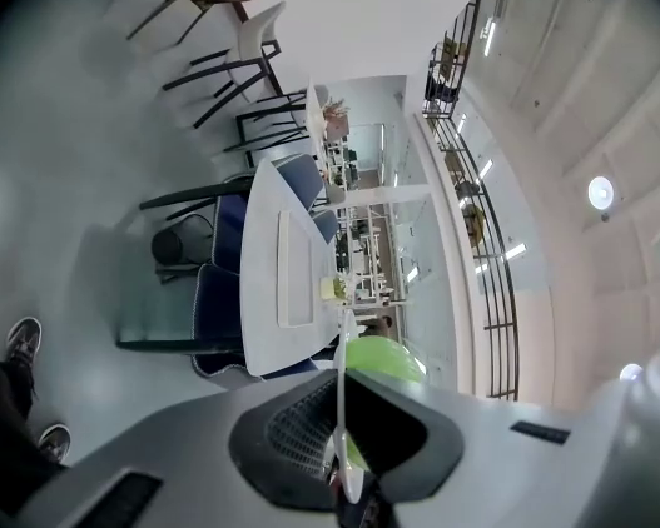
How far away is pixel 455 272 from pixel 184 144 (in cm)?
368.8

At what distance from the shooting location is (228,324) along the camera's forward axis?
69.5 cm

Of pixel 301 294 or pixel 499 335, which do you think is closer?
pixel 301 294

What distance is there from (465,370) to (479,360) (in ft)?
0.921

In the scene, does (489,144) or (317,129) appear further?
(489,144)

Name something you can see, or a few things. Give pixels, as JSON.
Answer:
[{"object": "vegetable", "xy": [382, 358]}, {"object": "dish", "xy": [340, 416]}]

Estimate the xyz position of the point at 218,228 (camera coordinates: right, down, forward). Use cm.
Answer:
(-46.2, -15.2, 72.7)

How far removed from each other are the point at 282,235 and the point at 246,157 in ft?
5.042

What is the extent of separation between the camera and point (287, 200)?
27.67 inches

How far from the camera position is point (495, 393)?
2249 mm

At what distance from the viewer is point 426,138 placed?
11.680ft

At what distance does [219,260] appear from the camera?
2.359 feet

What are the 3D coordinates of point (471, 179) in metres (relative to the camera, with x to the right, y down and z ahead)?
(3.085, -1.934, 3.408)

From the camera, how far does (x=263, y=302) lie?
47.9 cm

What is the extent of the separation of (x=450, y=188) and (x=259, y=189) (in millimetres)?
3816

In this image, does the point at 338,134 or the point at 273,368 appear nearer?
the point at 273,368

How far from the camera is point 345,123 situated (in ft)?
4.484

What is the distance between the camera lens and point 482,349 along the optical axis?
7.691ft
